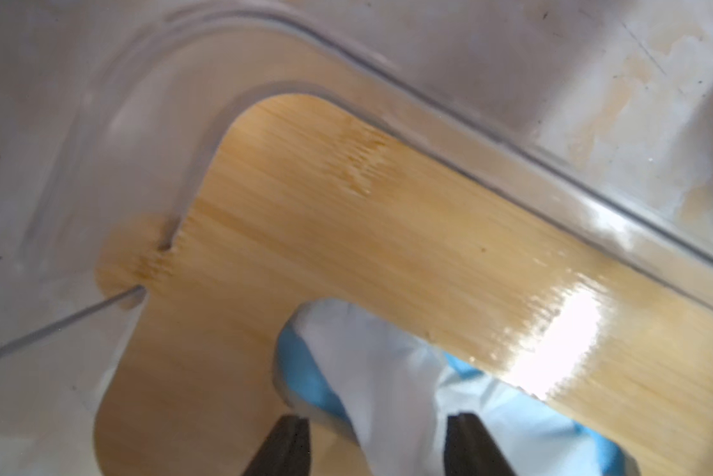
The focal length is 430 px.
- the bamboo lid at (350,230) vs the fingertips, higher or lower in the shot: higher
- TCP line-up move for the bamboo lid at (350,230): left by 0.5 cm, then up by 3.6 cm
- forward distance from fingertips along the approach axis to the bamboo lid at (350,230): 2.5 cm
